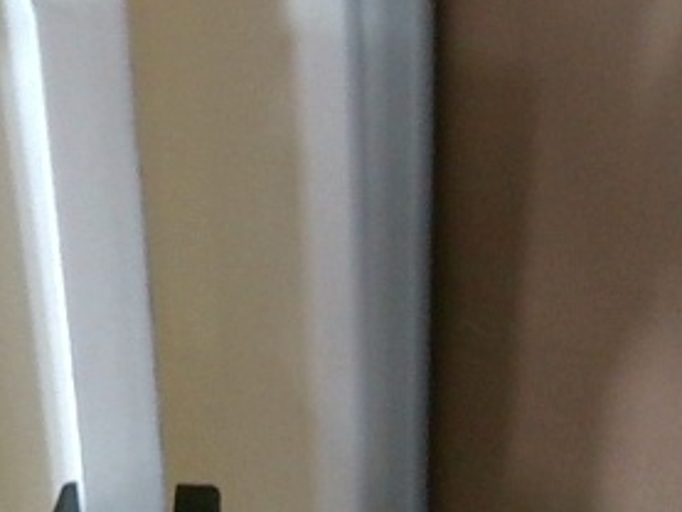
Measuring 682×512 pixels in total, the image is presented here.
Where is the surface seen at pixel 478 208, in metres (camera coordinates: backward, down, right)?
(-0.204, -0.010, 0.028)

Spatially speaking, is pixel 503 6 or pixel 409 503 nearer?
pixel 503 6

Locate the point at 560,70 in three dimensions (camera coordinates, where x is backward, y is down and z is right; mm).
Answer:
(-176, -33, 38)

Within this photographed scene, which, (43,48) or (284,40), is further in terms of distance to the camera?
(284,40)

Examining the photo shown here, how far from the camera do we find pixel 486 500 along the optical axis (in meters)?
0.22

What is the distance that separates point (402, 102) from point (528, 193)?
0.111ft

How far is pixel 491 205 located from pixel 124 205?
98 mm

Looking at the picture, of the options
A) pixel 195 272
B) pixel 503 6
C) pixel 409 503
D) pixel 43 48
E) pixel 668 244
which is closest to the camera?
pixel 43 48

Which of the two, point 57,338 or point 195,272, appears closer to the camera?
point 57,338

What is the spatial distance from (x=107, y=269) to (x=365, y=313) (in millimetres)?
97

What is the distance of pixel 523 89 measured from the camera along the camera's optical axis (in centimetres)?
18.5

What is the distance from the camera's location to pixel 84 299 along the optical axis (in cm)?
12.3

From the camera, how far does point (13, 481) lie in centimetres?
25.4

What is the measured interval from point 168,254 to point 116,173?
0.09 m

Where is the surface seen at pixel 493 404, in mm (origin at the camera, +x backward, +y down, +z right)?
(-212, 32, 32)

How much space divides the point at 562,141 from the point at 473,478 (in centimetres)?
8.4

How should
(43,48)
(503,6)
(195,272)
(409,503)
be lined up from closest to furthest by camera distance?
1. (43,48)
2. (503,6)
3. (195,272)
4. (409,503)

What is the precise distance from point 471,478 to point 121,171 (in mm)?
132

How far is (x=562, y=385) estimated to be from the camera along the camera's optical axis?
0.19 metres

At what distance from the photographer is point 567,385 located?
0.19 metres

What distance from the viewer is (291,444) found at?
226 millimetres

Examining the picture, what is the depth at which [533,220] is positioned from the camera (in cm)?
19.0

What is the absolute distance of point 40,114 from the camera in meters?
0.12
